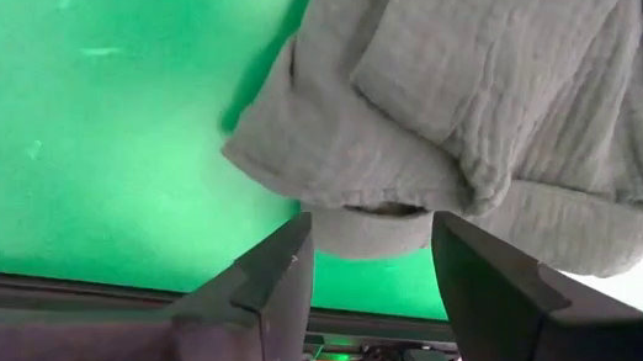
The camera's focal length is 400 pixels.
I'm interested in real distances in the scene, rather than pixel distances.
distance between the point at x=72, y=176 and the point at x=147, y=75 - 0.049 m.
the point at x=270, y=148 z-depth - 0.151 m.
estimated depth of the point at x=482, y=160 - 0.148 m.
nearer the camera, the point at x=147, y=75 or the point at x=545, y=150 - The point at x=147, y=75.
